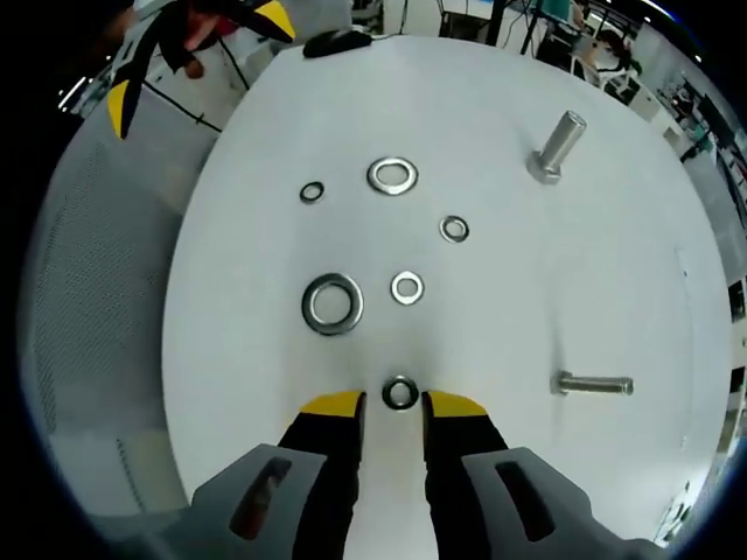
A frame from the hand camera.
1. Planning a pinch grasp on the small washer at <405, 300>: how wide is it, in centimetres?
1.7 cm
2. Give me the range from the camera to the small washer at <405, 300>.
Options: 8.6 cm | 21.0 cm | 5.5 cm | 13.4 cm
13.4 cm
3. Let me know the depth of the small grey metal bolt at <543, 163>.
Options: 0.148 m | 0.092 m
0.148 m
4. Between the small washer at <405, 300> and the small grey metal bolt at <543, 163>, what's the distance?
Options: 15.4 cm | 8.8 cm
15.4 cm
